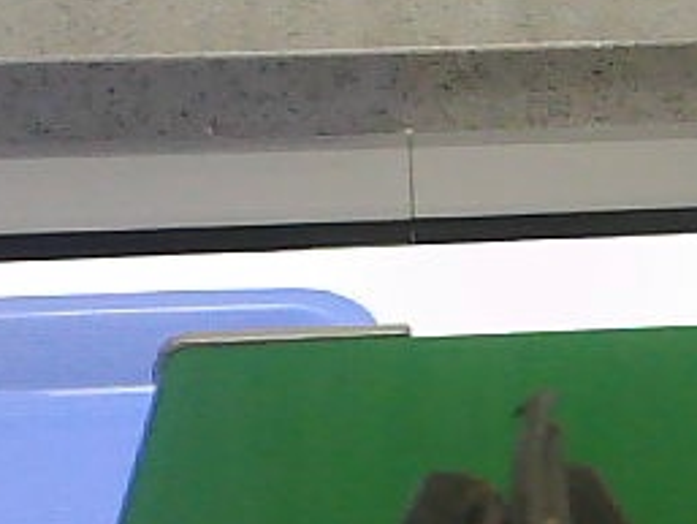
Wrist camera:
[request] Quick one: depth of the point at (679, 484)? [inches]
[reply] 13.6 inches
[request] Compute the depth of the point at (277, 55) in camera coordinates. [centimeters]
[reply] 53.9 centimeters
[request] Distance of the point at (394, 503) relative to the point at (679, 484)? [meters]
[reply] 0.075 meters
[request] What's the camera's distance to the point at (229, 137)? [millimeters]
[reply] 560 millimeters
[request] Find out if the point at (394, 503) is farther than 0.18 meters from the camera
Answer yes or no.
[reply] yes
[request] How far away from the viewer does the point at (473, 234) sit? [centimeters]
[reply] 58.7 centimeters
